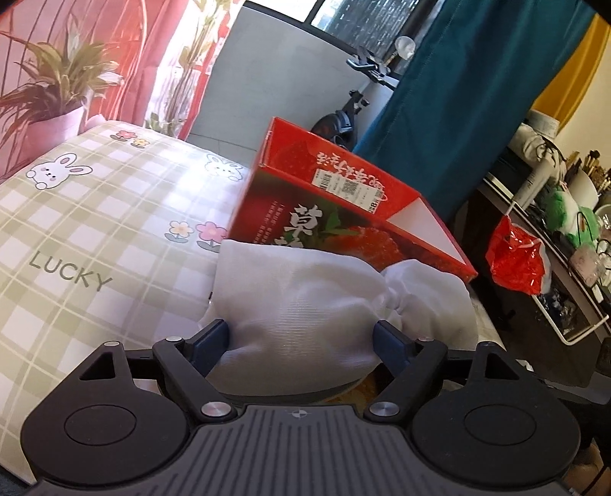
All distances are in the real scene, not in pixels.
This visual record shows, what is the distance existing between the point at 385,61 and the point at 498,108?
6.330ft

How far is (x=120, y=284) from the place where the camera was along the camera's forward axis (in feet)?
0.745

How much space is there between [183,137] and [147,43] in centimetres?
54.9

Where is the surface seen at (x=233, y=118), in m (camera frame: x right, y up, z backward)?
(-0.477, 0.987, -1.821)

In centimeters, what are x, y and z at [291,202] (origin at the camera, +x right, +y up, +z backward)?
(-0.8, 5.1, -25.9)

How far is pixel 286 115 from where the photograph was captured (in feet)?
6.221

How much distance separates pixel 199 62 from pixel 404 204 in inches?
29.18

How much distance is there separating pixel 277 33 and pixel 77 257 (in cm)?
194.1

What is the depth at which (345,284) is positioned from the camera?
0.518 ft

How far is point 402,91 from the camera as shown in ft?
1.548

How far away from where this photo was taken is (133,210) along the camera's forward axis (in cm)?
30.1

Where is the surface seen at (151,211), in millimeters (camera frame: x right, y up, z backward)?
(-183, 58, -316)

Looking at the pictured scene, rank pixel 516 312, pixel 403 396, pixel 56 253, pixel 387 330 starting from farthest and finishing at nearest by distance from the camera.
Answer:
pixel 516 312 > pixel 56 253 > pixel 387 330 > pixel 403 396

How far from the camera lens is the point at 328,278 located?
0.156 metres

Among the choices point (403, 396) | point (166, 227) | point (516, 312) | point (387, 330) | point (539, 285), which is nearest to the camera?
point (403, 396)

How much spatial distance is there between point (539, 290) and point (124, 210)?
2.368 feet

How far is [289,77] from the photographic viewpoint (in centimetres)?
170.0

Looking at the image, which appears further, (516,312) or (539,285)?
(516,312)

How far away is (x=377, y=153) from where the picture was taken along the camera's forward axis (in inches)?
21.79

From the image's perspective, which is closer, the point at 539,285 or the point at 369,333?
the point at 369,333

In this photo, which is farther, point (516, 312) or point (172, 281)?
point (516, 312)

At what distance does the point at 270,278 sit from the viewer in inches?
5.81

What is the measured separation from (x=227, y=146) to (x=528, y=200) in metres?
1.872
